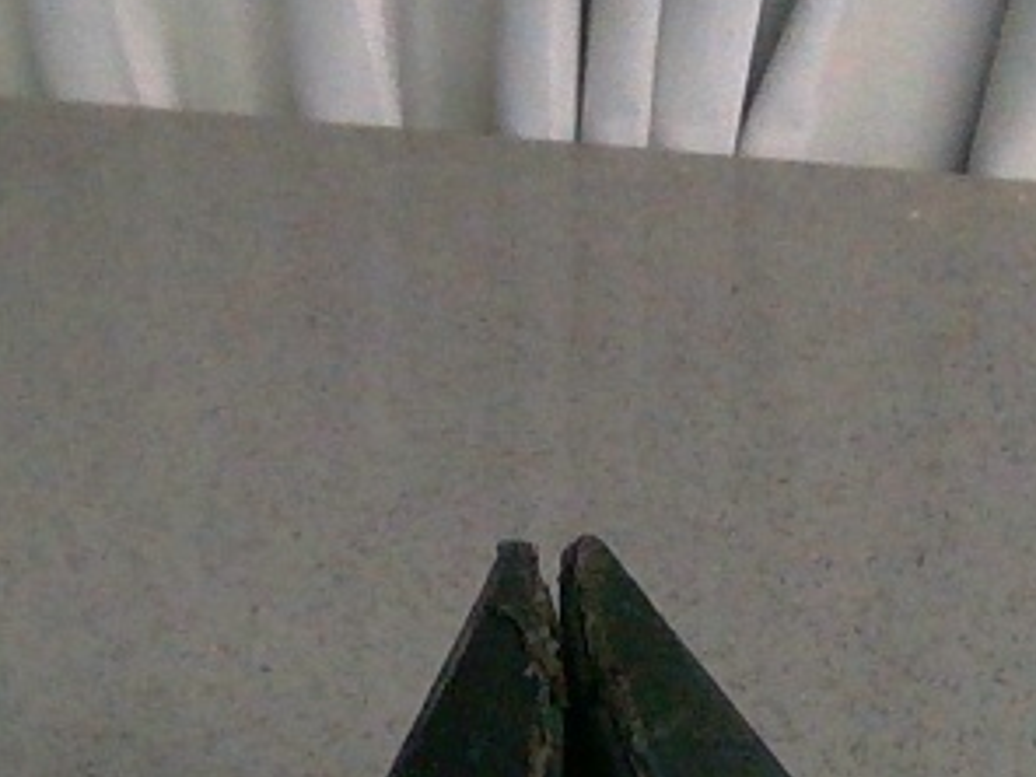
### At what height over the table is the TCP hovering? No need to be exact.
~23cm

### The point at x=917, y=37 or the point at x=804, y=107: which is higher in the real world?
the point at x=917, y=37

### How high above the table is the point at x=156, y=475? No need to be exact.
~0cm

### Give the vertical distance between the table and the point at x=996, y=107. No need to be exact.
~4cm

